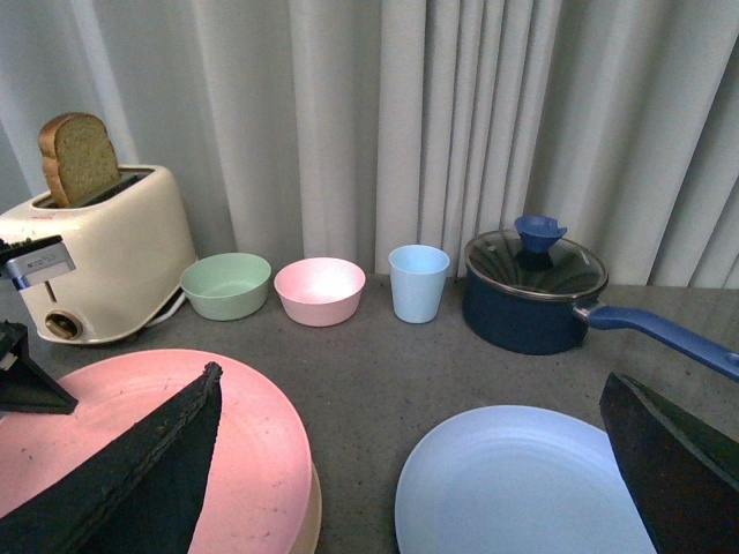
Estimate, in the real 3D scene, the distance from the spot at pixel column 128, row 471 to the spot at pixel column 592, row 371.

approx. 53.3 centimeters

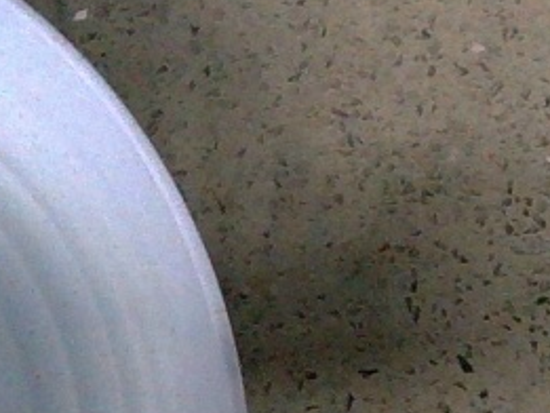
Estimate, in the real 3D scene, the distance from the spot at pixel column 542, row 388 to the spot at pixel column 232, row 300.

approx. 6.7 centimeters

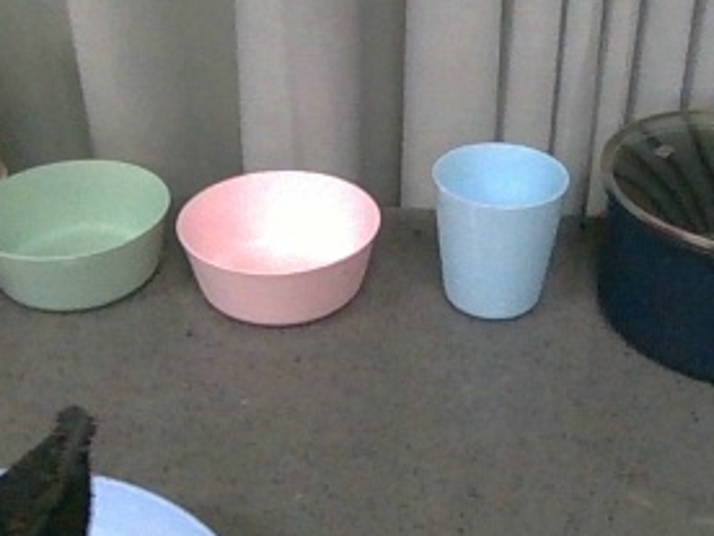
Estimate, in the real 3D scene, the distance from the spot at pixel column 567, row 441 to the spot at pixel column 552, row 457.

approx. 1.4 centimeters

